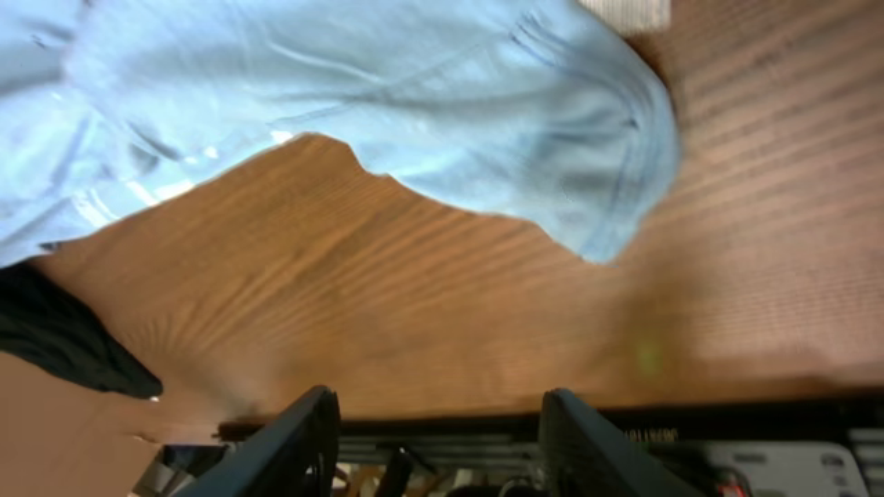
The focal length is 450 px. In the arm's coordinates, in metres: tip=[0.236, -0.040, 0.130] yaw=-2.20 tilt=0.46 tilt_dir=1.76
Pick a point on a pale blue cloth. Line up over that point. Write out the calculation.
Pale blue cloth: at (489, 98)
Going straight down, the gripper lands at: (543, 122)
Gap right in the image ≈ -0.024 m
Gap up in the image ≈ 0.006 m
Image right, in the arm's axes = (cos(yaw), sin(yaw)) = (cos(-2.20), sin(-2.20)) = (-0.589, -0.808)
Image up, in the arm's axes = (-sin(yaw), cos(yaw)) = (0.808, -0.589)
Move = gap right · image right + gap up · image up = -0.024 · (-0.589, -0.808) + 0.006 · (0.808, -0.589) = (0.019, 0.016) m
Goal = tip + move = (0.236, -0.040) + (0.019, 0.016) = (0.255, -0.024) m
Distance to move = √(0.019² + 0.016²) = 0.025 m
Already lined up (within 0.02 m)? 0.025 ≥ 0.02, so no
